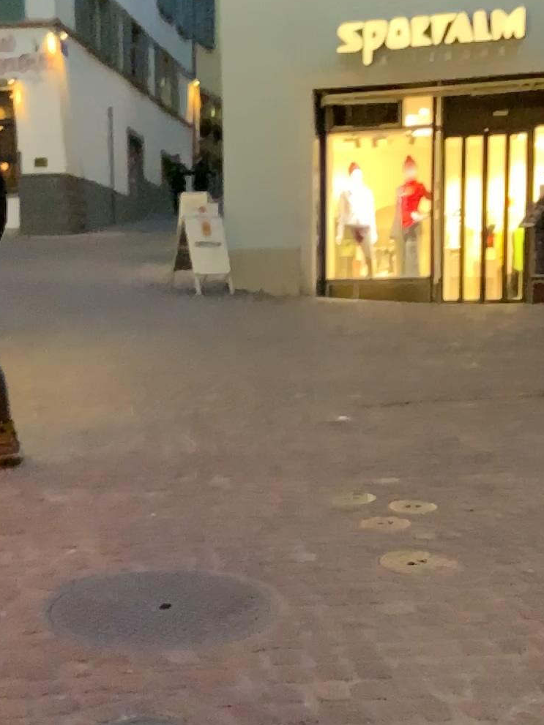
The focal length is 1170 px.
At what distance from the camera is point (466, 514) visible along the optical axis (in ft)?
14.7

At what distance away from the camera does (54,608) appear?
3491mm

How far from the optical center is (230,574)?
3802 mm

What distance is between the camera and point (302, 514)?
4.50 meters

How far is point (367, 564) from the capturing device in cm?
391

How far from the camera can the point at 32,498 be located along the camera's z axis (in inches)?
186
